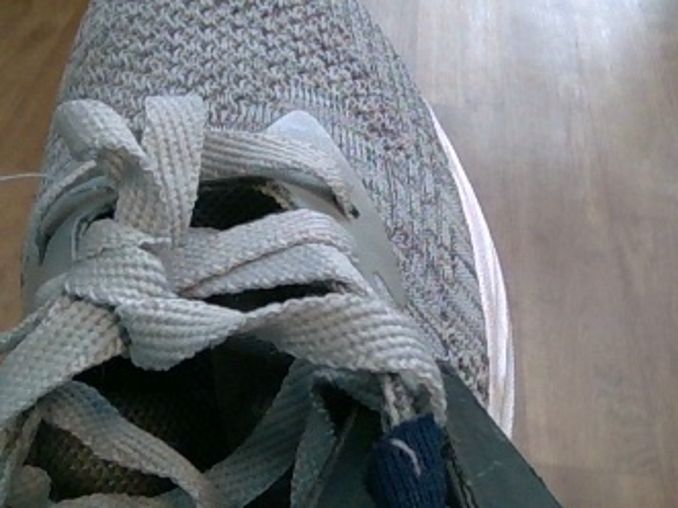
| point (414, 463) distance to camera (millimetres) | 74 |
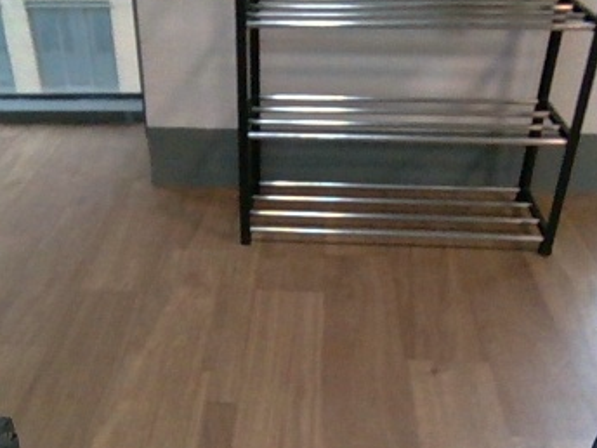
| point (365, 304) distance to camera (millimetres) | 1011 |
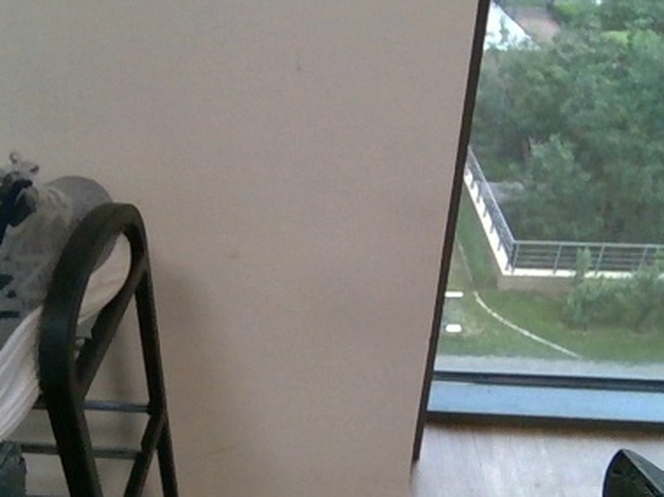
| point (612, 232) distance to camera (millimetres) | 1050 |
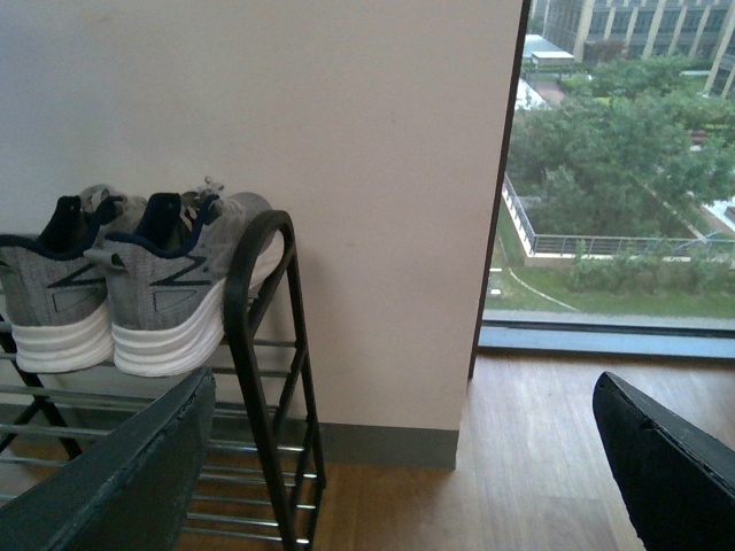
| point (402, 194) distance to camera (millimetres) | 539 |
